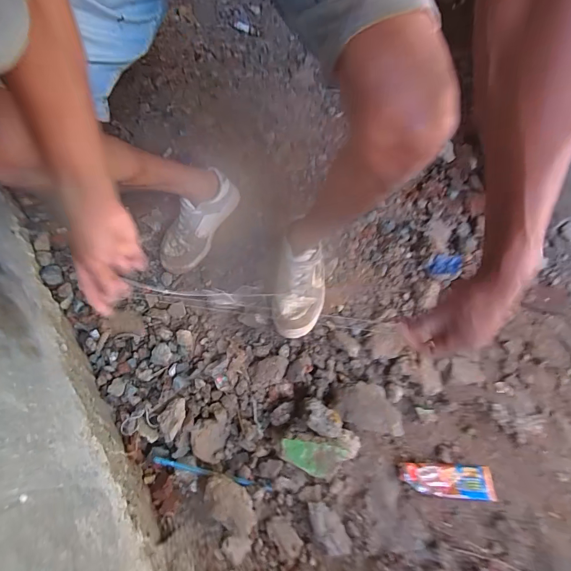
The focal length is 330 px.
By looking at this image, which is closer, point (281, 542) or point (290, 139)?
point (281, 542)

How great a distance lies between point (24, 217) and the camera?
2.596 feet

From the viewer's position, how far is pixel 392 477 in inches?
24.73

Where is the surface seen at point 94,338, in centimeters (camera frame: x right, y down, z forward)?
(-39.1, 10.9, 68.8)

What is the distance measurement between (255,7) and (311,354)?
53.01 inches

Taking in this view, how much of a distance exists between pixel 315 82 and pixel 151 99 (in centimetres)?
51.9

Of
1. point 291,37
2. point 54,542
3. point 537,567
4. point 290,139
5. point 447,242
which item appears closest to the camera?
point 54,542

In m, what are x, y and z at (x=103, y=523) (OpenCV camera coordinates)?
(-0.217, 0.285, 0.400)

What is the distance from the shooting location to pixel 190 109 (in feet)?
3.359

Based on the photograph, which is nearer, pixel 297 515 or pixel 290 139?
pixel 297 515

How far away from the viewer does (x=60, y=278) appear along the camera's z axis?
721mm

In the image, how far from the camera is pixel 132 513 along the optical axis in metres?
0.484

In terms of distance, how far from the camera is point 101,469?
0.463 metres

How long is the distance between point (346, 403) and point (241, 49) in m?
1.223

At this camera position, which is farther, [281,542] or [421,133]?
[281,542]

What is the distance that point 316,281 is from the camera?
2.325 feet

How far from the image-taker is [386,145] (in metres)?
0.339

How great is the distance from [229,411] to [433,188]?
73.2 centimetres

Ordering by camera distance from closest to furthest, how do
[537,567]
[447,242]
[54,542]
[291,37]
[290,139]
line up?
[54,542] < [537,567] < [447,242] < [290,139] < [291,37]

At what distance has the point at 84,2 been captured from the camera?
37.0cm

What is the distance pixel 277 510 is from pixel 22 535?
415 mm

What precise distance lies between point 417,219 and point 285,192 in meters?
0.343

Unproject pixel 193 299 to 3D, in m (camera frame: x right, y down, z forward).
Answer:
(-0.205, 0.030, 0.746)
